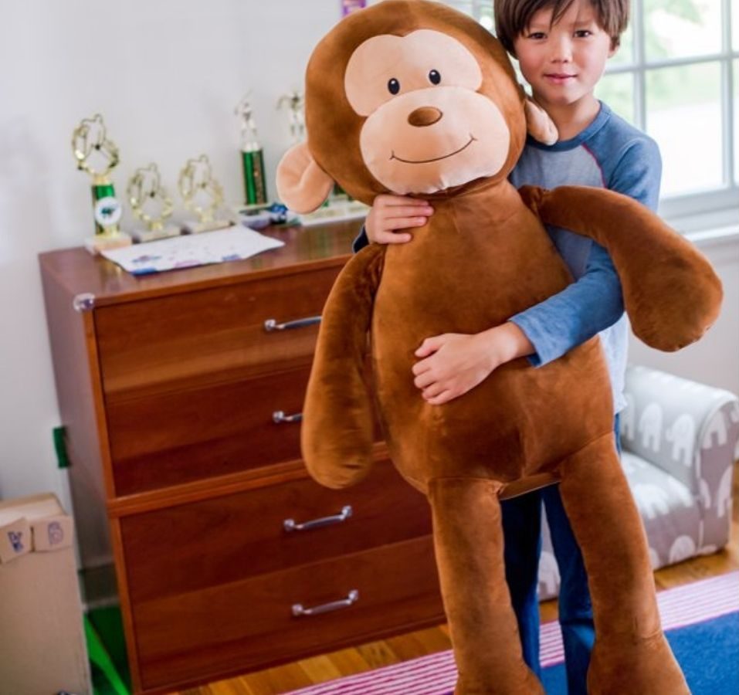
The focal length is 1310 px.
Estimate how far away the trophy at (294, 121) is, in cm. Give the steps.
Edges: (285, 94), (301, 142)
Physical span: about 10.6 cm
Span in pixels = sqrt((301 - 285)^2 + (142 - 94)^2) = 51 px
Distance from the camera = focal length * physical span / span in pixels = 1310 * 10.6 / 51 = 272.3 cm
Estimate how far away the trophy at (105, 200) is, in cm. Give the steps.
Edges: (90, 116), (110, 249)
Physical span: about 26.1 cm
Span in pixels = sqrt((110 - 90)^2 + (249 - 116)^2) = 134 px
Distance from the camera = focal length * physical span / span in pixels = 1310 * 26.1 / 134 = 255.2 cm
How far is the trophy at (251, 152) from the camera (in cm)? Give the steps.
Edges: (246, 98), (256, 206)
Physical span: about 21.9 cm
Span in pixels = sqrt((256 - 246)^2 + (206 - 98)^2) = 108 px
Distance from the camera = focal length * physical span / span in pixels = 1310 * 21.9 / 108 = 265.6 cm
